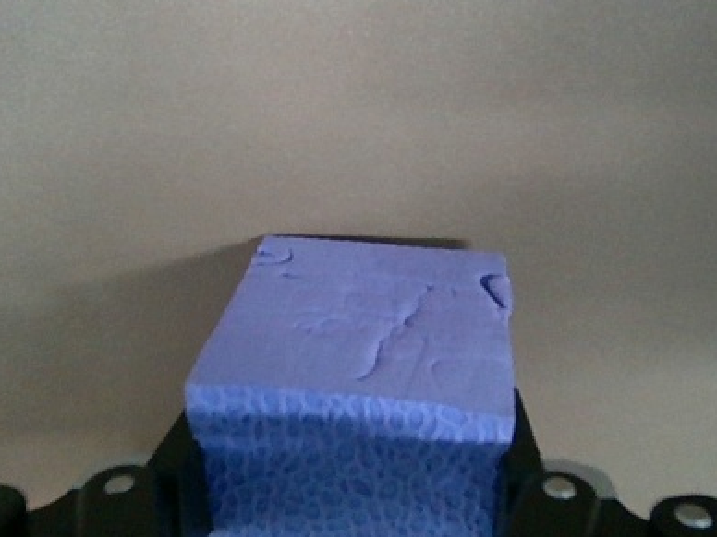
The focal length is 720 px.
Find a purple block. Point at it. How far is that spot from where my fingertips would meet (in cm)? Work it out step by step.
Where the fingertips would meet: pixel (358, 442), depth ≈ 16.4 cm
Purple block: pixel (350, 386), depth ≈ 12.3 cm
Forward = object depth - fingertip depth = 12.3 - 16.4 = -4.1 cm
Right of the fingertips ≈ 0.1 cm
Down from the fingertips ≈ -2.5 cm
Total distance = √(forward² + right² + down²) = √((-4.1)² + 0.1² + (-2.5)²) = 4.8 cm
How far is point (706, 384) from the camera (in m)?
0.22
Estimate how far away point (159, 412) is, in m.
0.19
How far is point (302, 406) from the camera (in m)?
0.12
